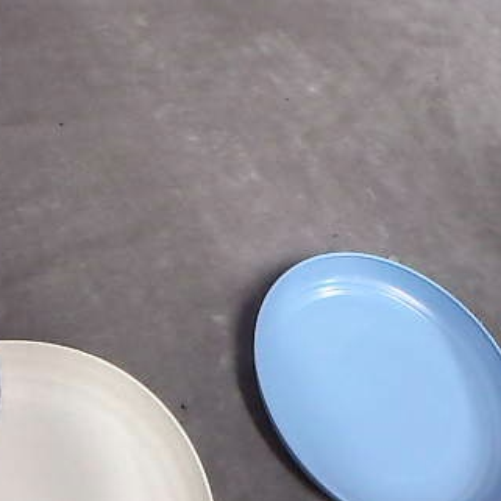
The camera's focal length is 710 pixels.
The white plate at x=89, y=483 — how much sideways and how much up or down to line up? To center the white plate at x=89, y=483 on the tool axis, the gripper moves 0.092 m left and 0.200 m down.
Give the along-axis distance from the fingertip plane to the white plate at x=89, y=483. The forward offset of the white plate at x=89, y=483 from the gripper's fingertips along the gripper's axis is 0.193 m.
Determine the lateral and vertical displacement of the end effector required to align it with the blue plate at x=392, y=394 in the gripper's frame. Aiming the tool tip at the blue plate at x=392, y=394 without moving forward requires 0.086 m right and 0.218 m down.
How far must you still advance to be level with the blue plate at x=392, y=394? The along-axis distance from the fingertips to the blue plate at x=392, y=394 works out to 0.295 m.
